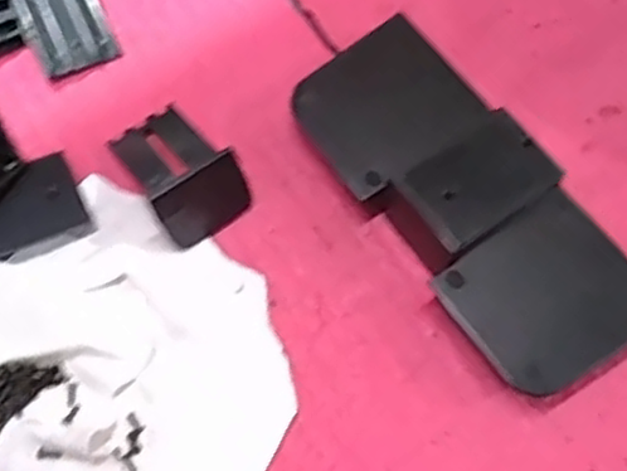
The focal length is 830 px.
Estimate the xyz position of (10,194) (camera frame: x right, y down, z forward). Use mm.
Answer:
(-122, -17, 337)

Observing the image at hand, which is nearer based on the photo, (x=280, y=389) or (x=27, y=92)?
(x=280, y=389)

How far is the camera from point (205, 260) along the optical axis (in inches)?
13.38

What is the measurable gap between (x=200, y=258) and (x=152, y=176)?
0.128ft

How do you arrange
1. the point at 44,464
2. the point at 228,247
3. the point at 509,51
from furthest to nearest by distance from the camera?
the point at 509,51, the point at 228,247, the point at 44,464

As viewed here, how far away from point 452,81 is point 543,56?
0.184ft

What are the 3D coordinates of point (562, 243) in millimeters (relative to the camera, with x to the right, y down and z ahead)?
(96, 3, 322)

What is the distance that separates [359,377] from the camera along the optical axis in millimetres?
326

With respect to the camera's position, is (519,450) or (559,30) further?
(559,30)

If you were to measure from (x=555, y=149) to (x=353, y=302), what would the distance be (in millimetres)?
114

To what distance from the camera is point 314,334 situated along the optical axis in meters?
0.331

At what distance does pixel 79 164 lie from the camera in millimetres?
353

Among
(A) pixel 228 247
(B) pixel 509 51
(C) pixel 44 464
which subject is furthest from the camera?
(B) pixel 509 51

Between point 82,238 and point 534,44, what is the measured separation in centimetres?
21.8

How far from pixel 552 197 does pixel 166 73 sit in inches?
6.93

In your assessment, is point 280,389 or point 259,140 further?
point 259,140

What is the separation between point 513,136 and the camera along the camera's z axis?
330 millimetres

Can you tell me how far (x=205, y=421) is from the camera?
1.045 ft

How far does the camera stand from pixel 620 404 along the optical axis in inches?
12.64

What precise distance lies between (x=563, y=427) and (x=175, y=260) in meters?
0.163

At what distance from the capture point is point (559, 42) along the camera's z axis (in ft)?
1.238

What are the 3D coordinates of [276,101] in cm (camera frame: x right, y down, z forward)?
(-1.6, -5.9, 36.7)

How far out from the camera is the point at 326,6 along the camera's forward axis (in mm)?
384
